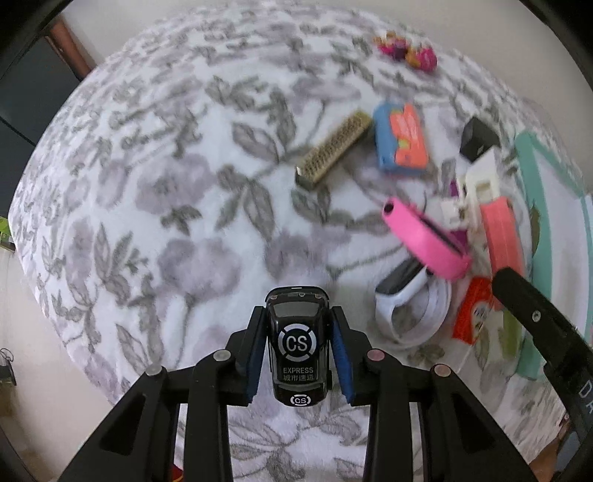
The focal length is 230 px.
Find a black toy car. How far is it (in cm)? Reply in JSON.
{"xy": [298, 349], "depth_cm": 9.8}
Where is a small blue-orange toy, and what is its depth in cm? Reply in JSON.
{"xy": [400, 143], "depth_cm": 14.5}
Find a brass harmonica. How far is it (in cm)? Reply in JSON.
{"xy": [334, 152], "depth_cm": 14.3}
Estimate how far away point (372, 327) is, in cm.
14.1
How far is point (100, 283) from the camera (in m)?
0.149
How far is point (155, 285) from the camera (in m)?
0.148
